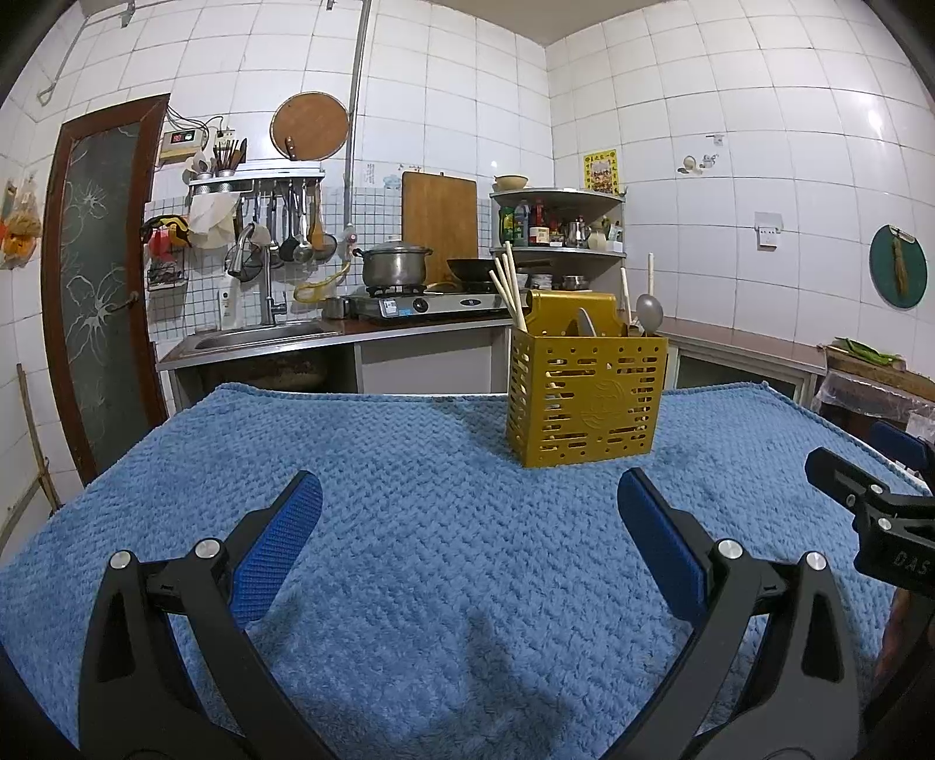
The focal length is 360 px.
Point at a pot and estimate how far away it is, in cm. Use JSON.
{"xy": [391, 265], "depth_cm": 124.2}
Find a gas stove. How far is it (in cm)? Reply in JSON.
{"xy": [430, 304], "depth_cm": 122.7}
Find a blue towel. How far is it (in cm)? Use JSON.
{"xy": [466, 603], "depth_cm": 18.5}
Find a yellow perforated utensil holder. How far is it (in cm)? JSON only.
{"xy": [582, 397], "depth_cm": 32.5}
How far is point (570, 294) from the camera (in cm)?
37.9
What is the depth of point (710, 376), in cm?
103.1
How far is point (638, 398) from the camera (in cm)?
33.6
